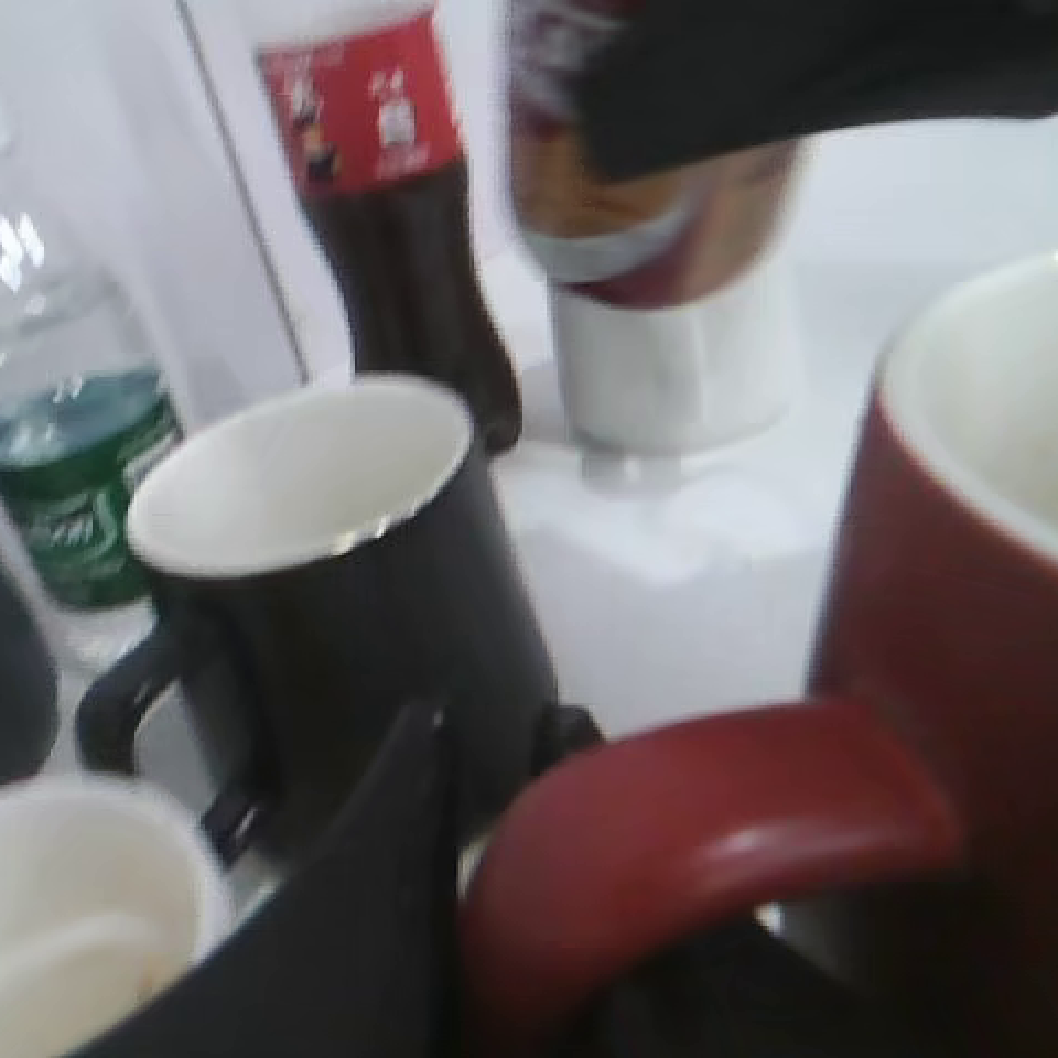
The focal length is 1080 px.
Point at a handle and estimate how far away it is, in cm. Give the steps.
Location: (668, 832)
Endpoints: (463, 944), (904, 749)
Apparent size = √((904 - 463)² + (944 - 749)²) = 482 px
Actual size ≈ 3.2 cm
Distance from the camera = focal length · actual size / apparent size = 1080 · 3.2 / 482 = 7.2 cm
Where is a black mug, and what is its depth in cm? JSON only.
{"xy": [360, 486], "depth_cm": 25.3}
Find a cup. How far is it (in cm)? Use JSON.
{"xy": [20, 920], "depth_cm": 16.3}
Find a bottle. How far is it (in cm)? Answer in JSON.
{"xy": [36, 340], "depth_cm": 26.3}
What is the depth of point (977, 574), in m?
0.068
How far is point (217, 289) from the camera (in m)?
0.394
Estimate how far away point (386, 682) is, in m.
0.208
